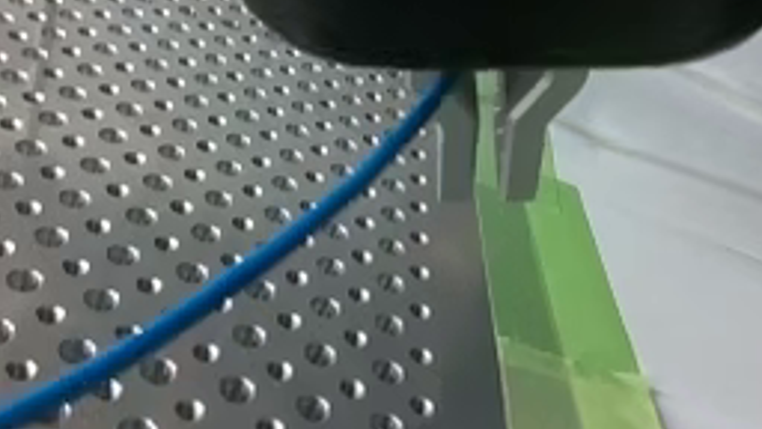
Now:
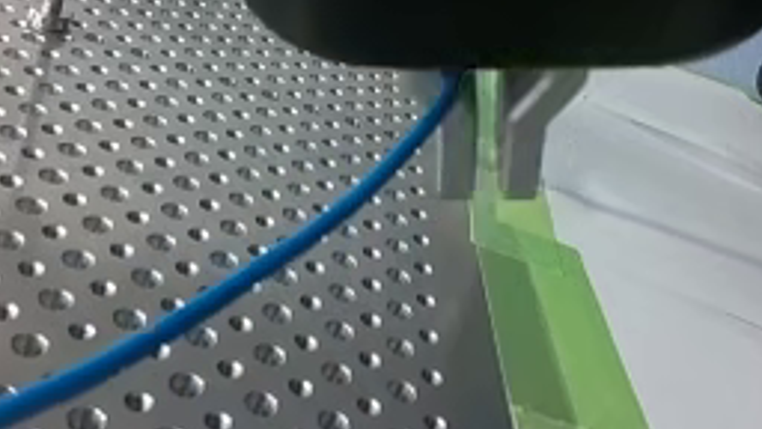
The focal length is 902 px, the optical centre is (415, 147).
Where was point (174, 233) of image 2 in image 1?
[170, 174]
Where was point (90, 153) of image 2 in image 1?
[90, 97]
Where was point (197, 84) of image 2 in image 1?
[200, 28]
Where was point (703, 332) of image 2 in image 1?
[702, 267]
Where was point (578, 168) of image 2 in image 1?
[586, 103]
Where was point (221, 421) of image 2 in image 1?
[209, 352]
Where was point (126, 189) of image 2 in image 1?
[125, 131]
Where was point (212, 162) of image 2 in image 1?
[212, 105]
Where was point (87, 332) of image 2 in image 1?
[82, 268]
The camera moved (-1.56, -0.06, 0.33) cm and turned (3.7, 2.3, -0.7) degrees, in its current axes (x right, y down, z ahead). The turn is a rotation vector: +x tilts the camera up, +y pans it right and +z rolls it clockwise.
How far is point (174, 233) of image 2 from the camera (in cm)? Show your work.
Same point in image 1: (170, 174)
Lens distortion: small
With the camera's turn undone = (170, 174) rotated by (-3.7, -2.3, 0.7) degrees = (129, 230)
Shift in x = 129 - 174 = -45 px
Pixels from centre = 129 - 415 = -286 px
Depth = (focal length × move right - pixels from centre × move ahead) / shift = (902 × (-1.56) - (-286) × 0.33) / (-45) = (-1407.12 - (-94.38)) / (-45) = -1312.74 / (-45) = 29.2 cm
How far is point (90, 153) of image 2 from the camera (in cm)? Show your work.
Same point in image 1: (90, 97)
Lens distortion: small
With the camera's turn undone = (90, 97) rotated by (-3.7, -2.3, 0.7) degrees = (49, 151)
Shift in x = 49 - 90 = -41 px
Pixels from centre = 49 - 415 = -366 px
Depth = (focal length × move right - pixels from centre × move ahead) / shift = (902 × (-1.56) - (-366) × 0.33) / (-41) = (-1407.12 - (-120.78)) / (-41) = -1286.34 / (-41) = 31.4 cm
